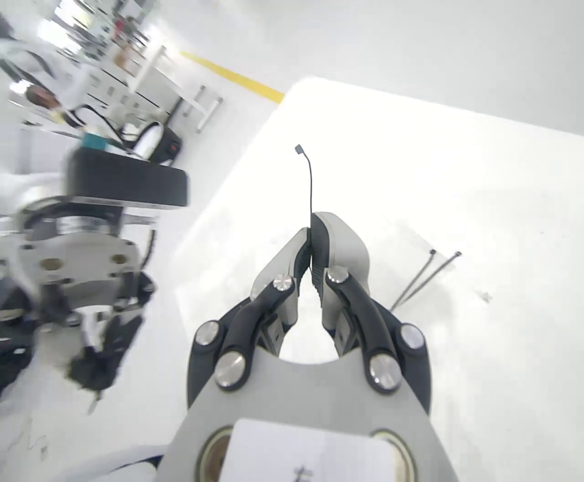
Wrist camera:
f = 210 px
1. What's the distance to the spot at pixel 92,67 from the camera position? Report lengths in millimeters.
Maybe 1773 mm.
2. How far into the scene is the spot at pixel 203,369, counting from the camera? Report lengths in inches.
Around 2.4 in.
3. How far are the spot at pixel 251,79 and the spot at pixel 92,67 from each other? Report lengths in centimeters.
About 134.7 cm, straight-line.
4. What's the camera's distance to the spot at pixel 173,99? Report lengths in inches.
Somewhere near 105.2 in.
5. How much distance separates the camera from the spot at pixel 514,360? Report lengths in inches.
7.0 in or so.
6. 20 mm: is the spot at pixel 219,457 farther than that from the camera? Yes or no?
yes
